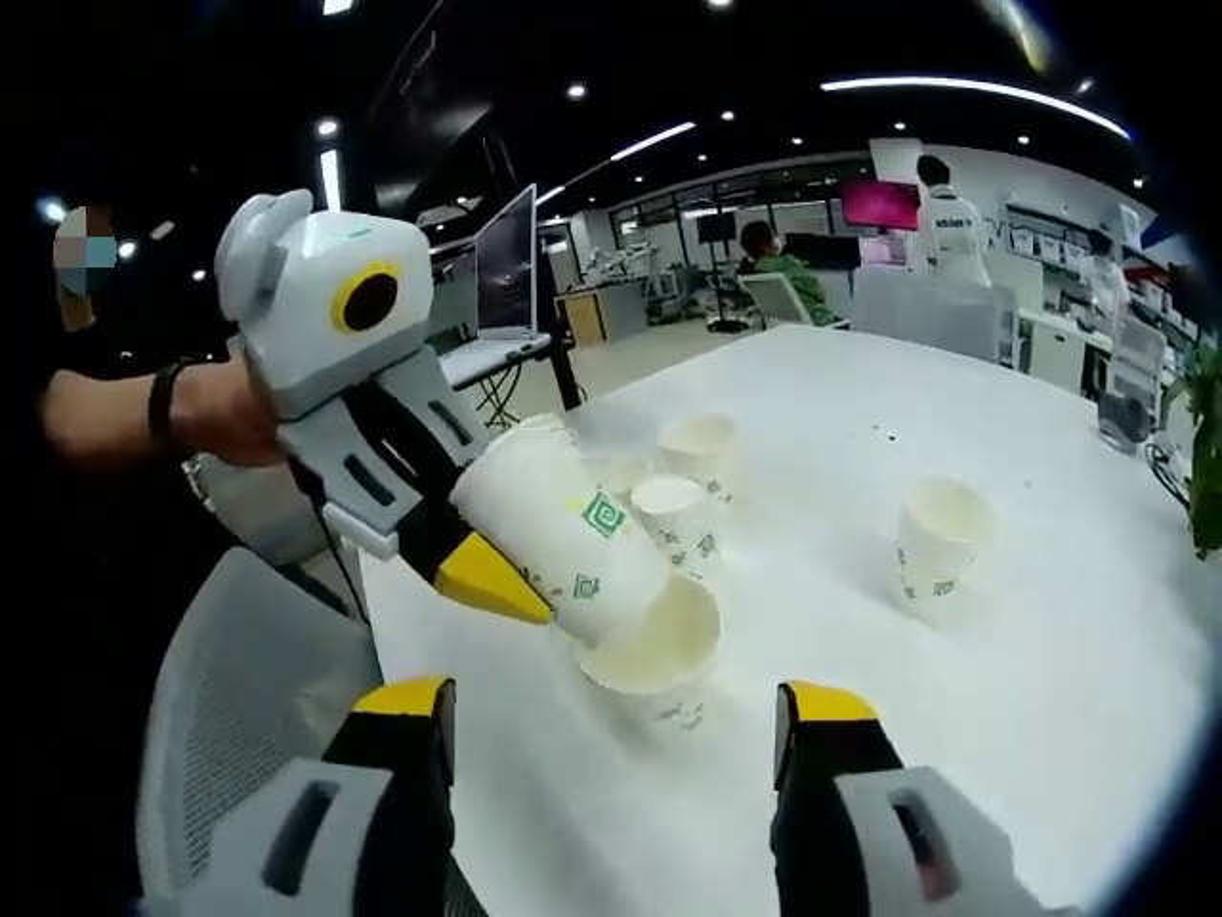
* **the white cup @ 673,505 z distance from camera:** 10.6 in.
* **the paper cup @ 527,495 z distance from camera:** 5.6 in.
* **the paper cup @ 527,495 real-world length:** 3.6 in.
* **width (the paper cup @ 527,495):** 1.6 in.
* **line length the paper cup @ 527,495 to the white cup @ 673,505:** 5.8 in.
